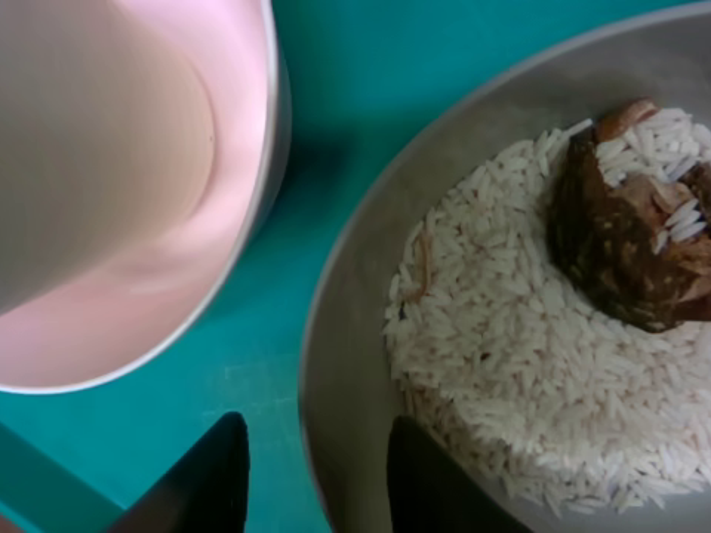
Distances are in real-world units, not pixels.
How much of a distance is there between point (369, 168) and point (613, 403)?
80 mm

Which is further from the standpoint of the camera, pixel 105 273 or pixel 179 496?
pixel 105 273

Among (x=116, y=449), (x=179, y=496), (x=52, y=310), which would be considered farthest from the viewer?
(x=116, y=449)

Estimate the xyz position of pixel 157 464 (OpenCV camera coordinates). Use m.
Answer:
(-0.065, 0.065, 0.152)

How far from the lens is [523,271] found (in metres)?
0.112

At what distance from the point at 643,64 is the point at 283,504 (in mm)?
143

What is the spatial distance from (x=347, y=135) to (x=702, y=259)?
0.080 m

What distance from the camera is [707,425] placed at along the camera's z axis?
0.377 ft

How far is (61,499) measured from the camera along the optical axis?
15.1 centimetres

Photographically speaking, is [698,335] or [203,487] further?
[698,335]

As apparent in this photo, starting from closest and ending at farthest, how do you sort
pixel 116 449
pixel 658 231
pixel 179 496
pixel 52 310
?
pixel 179 496 < pixel 658 231 < pixel 52 310 < pixel 116 449

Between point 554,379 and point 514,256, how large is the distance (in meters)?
0.030

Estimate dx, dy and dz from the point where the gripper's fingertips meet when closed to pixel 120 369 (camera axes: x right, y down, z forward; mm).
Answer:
(-36, -15, -7)

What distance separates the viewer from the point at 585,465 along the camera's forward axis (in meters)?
0.119

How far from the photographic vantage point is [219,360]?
141 millimetres

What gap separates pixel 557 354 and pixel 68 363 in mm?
109

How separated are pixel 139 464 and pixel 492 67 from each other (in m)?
0.157

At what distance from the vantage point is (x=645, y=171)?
100 mm

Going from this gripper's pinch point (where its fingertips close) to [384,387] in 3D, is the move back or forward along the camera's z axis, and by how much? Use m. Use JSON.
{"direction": "forward", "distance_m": 0.018}

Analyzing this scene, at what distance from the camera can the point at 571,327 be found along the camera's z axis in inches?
4.45

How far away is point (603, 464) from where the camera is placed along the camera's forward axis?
0.118 m

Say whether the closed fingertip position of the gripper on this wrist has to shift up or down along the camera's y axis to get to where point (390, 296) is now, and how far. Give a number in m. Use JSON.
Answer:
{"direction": "up", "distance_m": 0.027}

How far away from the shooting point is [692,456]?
11.5 centimetres

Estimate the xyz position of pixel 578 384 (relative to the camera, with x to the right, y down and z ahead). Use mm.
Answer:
(51, 27, 115)

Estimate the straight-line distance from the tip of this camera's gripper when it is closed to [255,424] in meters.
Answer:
0.055

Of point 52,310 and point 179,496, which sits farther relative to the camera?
point 52,310

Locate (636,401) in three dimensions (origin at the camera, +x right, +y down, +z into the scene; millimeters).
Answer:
(64, 31, 115)
